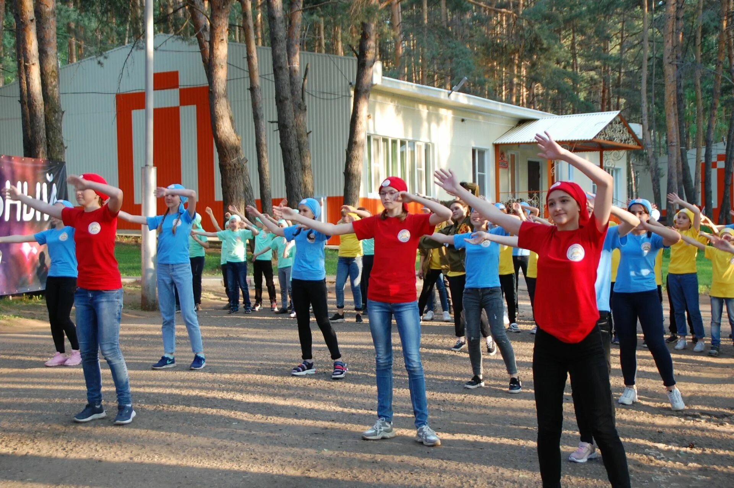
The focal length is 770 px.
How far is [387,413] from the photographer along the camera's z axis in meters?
6.23

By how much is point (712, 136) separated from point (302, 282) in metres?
36.0

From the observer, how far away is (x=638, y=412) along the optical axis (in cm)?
720

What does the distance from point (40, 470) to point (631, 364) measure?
5187 millimetres

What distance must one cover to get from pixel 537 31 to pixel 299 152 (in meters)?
9.54

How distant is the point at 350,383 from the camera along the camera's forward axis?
830cm

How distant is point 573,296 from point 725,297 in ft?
22.5

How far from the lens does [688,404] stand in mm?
7551

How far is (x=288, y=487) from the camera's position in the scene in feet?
16.6

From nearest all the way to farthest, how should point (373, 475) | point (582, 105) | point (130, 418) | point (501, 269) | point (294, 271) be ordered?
1. point (373, 475)
2. point (130, 418)
3. point (294, 271)
4. point (501, 269)
5. point (582, 105)

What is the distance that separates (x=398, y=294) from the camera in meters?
6.18

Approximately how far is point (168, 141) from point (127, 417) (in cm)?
2517

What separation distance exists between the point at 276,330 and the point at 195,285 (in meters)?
3.08

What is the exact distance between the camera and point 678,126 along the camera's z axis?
34.8 m

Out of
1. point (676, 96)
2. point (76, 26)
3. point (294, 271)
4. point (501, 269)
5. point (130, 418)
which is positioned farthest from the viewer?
point (76, 26)

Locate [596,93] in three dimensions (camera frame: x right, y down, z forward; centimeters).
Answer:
(1812, -1189, 6116)

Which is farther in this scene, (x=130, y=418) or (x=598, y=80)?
(x=598, y=80)

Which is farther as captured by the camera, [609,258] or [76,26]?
[76,26]

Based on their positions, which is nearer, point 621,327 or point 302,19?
point 621,327

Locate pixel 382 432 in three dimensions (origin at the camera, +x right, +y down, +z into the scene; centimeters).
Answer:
(13, 150, 617)

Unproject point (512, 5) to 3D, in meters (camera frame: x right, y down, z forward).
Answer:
(8.45, -13.86, 45.00)

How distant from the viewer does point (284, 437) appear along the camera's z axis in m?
6.21

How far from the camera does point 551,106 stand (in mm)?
55000
